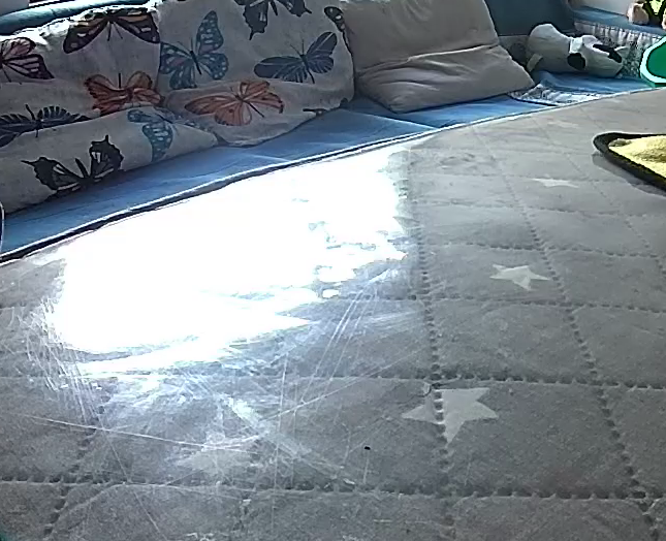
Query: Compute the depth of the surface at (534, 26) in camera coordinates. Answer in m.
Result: 2.610 m
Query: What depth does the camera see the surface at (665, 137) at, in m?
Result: 0.490 m
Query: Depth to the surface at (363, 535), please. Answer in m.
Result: 0.176 m
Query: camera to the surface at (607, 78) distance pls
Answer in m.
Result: 2.408 m
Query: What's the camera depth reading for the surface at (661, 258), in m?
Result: 0.328 m
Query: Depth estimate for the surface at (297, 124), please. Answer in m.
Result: 1.810 m
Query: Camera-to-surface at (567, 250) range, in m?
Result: 0.334 m
